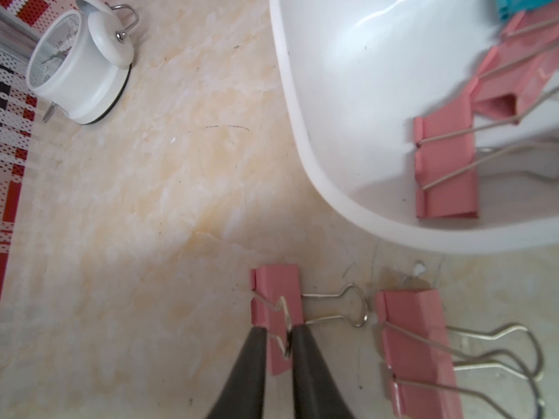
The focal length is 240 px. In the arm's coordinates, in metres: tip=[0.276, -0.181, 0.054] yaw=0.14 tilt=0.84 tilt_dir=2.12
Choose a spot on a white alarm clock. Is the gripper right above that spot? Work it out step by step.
White alarm clock: at (78, 68)
Going straight down, the gripper lands at: (309, 321)
Offset right in the image ≈ -0.230 m
Offset up in the image ≈ 0.223 m
Image right, in the arm's axes = (cos(yaw), sin(yaw)) = (cos(0.14), sin(0.14)) = (0.990, 0.140)
Image up, in the arm's axes = (-sin(yaw), cos(yaw)) = (-0.140, 0.990)
Move = offset right · image right + offset up · image up = -0.230 · (0.990, 0.140) + 0.223 · (-0.140, 0.990) = (-0.259, 0.189) m
Target = tip + move = (0.276, -0.181) + (-0.259, 0.189) = (0.017, 0.008) m
Length of the move = √((-0.259)² + 0.189²) = 0.321 m
Lined up (within 0.02 m)? 0.321 ≥ 0.02, so no
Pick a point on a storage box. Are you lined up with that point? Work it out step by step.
Storage box: at (300, 108)
Going straight down, the gripper lands at: (309, 321)
Offset right in the image ≈ 0.019 m (measured in the arm's xy plane; from this camera angle, the point appears left of the landing spot)
Offset up in the image ≈ 0.083 m
Image right, in the arm's axes = (cos(yaw), sin(yaw)) = (cos(0.14), sin(0.14)) = (0.990, 0.140)
Image up, in the arm's axes = (-sin(yaw), cos(yaw)) = (-0.140, 0.990)
Move = offset right · image right + offset up · image up = 0.019 · (0.990, 0.140) + 0.083 · (-0.140, 0.990) = (0.007, 0.085) m
Target = tip + move = (0.276, -0.181) + (0.007, 0.085) = (0.283, -0.096) m
Length of the move = √(0.007² + 0.085²) = 0.085 m
Lined up (within 0.02 m)? 0.085 ≥ 0.02, so no
